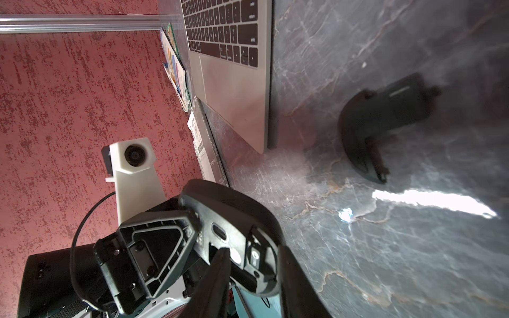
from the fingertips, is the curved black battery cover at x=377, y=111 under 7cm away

Nope.

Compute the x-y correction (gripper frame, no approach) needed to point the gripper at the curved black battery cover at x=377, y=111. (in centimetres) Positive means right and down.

[7.1, -6.3]

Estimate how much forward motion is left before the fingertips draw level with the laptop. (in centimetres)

19.0

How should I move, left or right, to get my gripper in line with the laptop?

left

